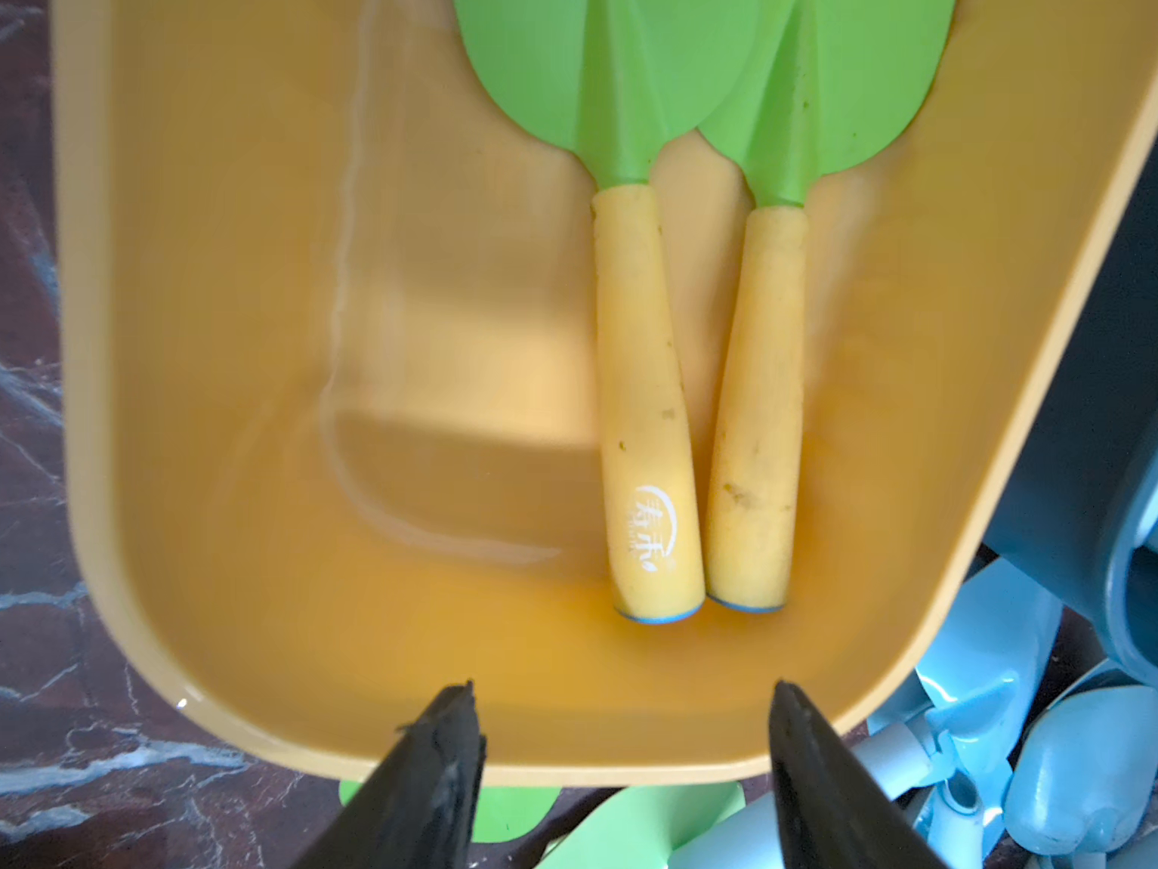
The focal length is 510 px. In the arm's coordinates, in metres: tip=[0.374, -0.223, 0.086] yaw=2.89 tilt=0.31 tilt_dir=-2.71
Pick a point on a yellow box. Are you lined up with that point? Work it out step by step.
Yellow box: at (328, 267)
Spot straight below the gripper: (569, 537)
Error right in the picture ~ -0.057 m
Error up in the picture ~ 0.076 m
Picture right, in the arm's axes = (cos(yaw), sin(yaw)) = (cos(2.89), sin(2.89)) = (-0.969, 0.249)
Picture up, in the arm's axes = (-sin(yaw), cos(yaw)) = (-0.249, -0.969)
Move = error right * picture right + error up * picture up = -0.057 * (-0.969, 0.249) + 0.076 * (-0.249, -0.969) = (0.036, -0.088) m
Goal = tip + move = (0.374, -0.223) + (0.036, -0.088) = (0.410, -0.311) m
Length of the move = sqrt(0.036**2 + (-0.088)**2) = 0.095 m
Lined up (within 0.02 m)? 0.095 >= 0.02, so no
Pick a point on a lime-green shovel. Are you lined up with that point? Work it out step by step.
Lime-green shovel: at (827, 94)
Spot straight below the gripper: (569, 537)
Error right in the picture ~ 0.071 m
Error up in the picture ~ 0.115 m
Picture right, in the arm's axes = (cos(yaw), sin(yaw)) = (cos(2.89), sin(2.89)) = (-0.969, 0.249)
Picture up, in the arm's axes = (-sin(yaw), cos(yaw)) = (-0.249, -0.969)
Move = error right * picture right + error up * picture up = 0.071 * (-0.969, 0.249) + 0.115 * (-0.249, -0.969) = (-0.097, -0.094) m
Goal = tip + move = (0.374, -0.223) + (-0.097, -0.094) = (0.277, -0.317) m
Length of the move = sqrt((-0.097)**2 + (-0.094)**2) = 0.135 m
Lined up (within 0.02 m)? 0.135 >= 0.02, so no
